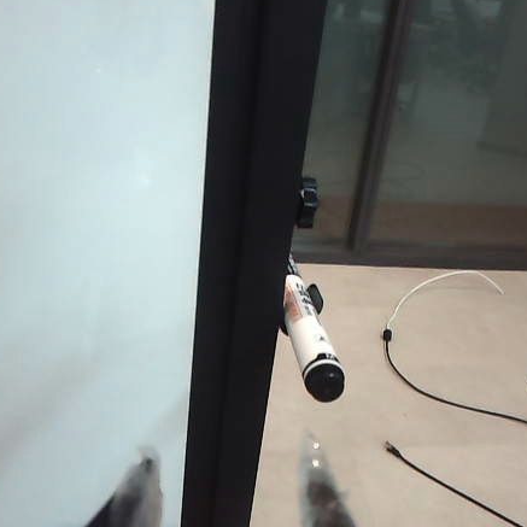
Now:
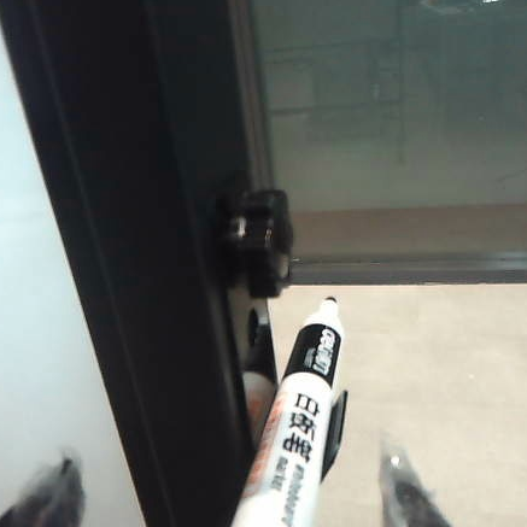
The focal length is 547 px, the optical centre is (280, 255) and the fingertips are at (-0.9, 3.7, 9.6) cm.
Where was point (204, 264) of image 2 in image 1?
[296, 210]
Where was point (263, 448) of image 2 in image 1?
[291, 303]
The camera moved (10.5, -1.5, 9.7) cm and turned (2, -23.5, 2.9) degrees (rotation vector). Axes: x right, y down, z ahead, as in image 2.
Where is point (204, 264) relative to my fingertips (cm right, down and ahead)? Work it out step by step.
Same point in image 1: (296, 210)
Lens distortion: small
With the camera's turn undone = (296, 210) rotated by (-2, 23.5, -2.9) degrees = (535, 219)
Parallax in x = 535 - 204 = 331 px
Pixels from centre = 535 - 280 = 255 px
Depth = (focal length × move right - pixels from centre × move ahead) / parallax = (547 × 10.5 - 255 × 9.7) / 331 = (5743.5 - 2473.5) / 331 = 3270 / 331 = 9.9 cm
Right of the camera = (x - centre x) × depth / focal length = (204 - 280) × 9.9 / 547 = -1.4 cm
Down from the camera = (y - centre y) × depth / focal length = (264 - 255) × 9.9 / 547 = 0.2 cm
From the fingertips = (right, down, depth) - fingertips = (-1.4, 0.2, 9.9) - (-0.9, 3.7, 9.6) = (-0.5, -3.5, 0.3) cm
Is that point where the fingertips would close? no
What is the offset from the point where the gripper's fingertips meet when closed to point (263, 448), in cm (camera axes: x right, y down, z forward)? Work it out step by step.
Same point in image 1: (291, 303)
Lens distortion: small
With the camera's turn undone = (291, 303) rotated by (-2, 23.5, -2.9) degrees = (535, 322)
Parallax in x = 535 - 263 = 272 px
Pixels from centre = 535 - 280 = 255 px
Depth = (focal length × move right - pixels from centre × move ahead) / parallax = (547 × 10.5 - 255 × 9.7) / 272 = (5743.5 - 2473.5) / 272 = 3270 / 272 = 12.0 cm
Right of the camera = (x - centre x) × depth / focal length = (263 - 280) × 12.0 / 547 = -0.4 cm
Down from the camera = (y - centre y) × depth / focal length = (448 - 255) × 12.0 / 547 = 4.2 cm
From the fingertips = (right, down, depth) - fingertips = (-0.4, 4.2, 12.0) - (-0.9, 3.7, 9.6) = (0.5, 0.5, 2.4) cm
Is that point where the fingertips would close? no
